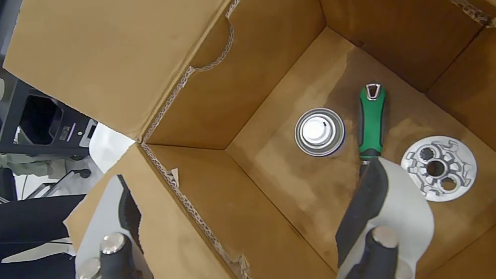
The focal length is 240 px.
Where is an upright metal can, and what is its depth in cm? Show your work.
Position in the image: (319, 132)
Opposite edges: (294, 132), (345, 132)
Size in the image = 345 - 294 = 51 px
True size ≈ 4.4 cm
Depth = focal length · true size / size in the image = 240 · 4.4 / 51 = 20.7 cm
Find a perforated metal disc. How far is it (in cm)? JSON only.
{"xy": [438, 168], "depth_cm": 20.4}
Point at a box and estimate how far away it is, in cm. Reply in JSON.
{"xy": [262, 52], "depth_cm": 25.1}
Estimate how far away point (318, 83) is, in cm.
30.4
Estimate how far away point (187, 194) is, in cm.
21.5
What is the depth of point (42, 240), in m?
0.729
